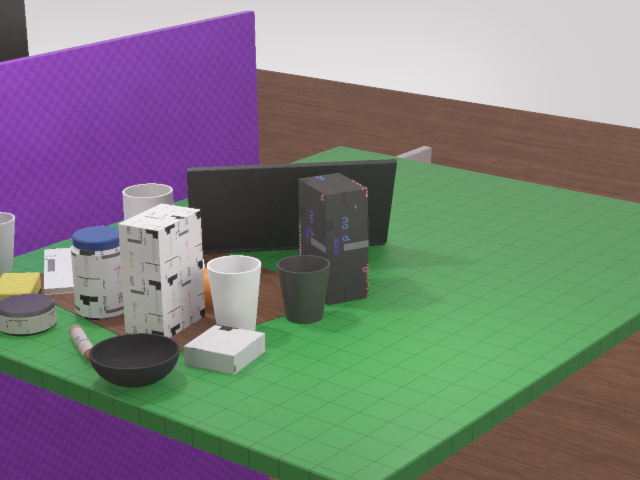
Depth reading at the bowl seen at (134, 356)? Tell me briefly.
Approximately 1.85 m.
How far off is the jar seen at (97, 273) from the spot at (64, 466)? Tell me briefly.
Around 0.93 m.
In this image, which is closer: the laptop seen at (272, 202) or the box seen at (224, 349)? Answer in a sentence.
That's the box.
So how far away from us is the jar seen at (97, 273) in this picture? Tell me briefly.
Roughly 1.98 m.
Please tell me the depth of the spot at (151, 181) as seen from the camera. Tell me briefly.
2.83 m or so.
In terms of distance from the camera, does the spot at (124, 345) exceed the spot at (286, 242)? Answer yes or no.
no
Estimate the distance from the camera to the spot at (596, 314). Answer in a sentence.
It's 2.01 m away.
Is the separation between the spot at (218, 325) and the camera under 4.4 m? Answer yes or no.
yes
